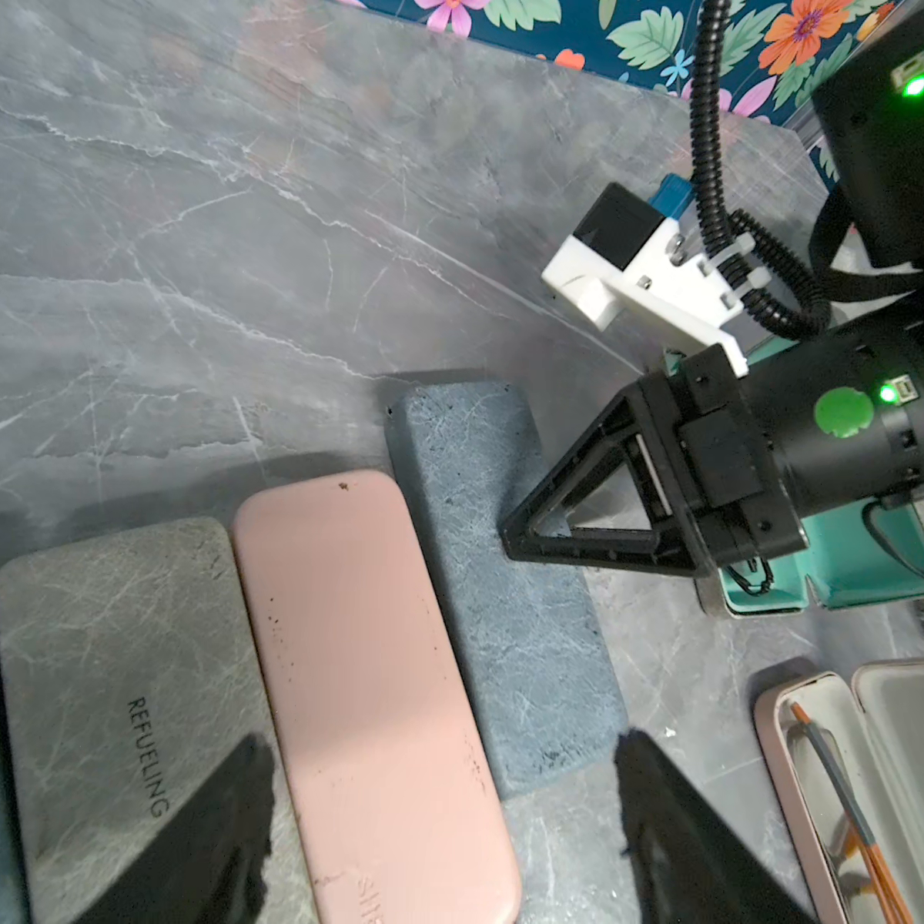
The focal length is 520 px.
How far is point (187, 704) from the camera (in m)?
0.159
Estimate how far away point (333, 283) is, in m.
0.278
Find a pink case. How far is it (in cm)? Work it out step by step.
Position in the image: (410, 855)
Edge pixels: (277, 732), (463, 688)
Apparent size = sqrt((463 - 277)**2 + (732 - 688)**2) = 191 px
True size ~ 6.6 cm
Depth = focal length * true size / apparent size = 520 * 6.6 / 191 = 18.0 cm
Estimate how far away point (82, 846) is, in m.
0.139
